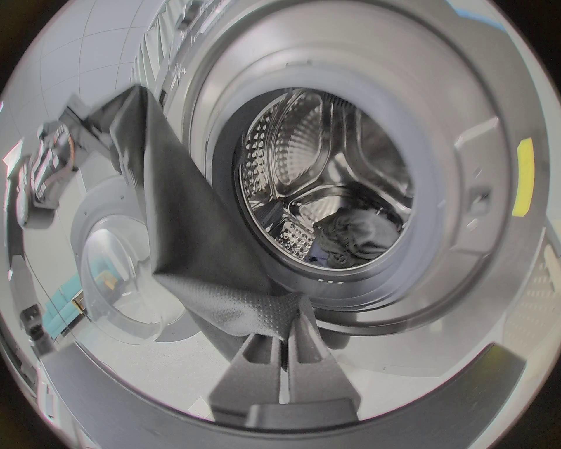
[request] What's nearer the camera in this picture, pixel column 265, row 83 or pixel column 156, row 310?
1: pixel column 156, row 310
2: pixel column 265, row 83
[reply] 2
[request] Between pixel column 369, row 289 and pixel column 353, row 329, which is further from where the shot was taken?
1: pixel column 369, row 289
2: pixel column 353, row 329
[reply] 2
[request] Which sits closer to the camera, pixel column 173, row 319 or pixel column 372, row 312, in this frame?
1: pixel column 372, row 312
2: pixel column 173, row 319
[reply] 1
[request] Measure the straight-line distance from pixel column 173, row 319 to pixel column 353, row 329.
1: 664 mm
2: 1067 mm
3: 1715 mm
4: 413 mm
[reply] 4
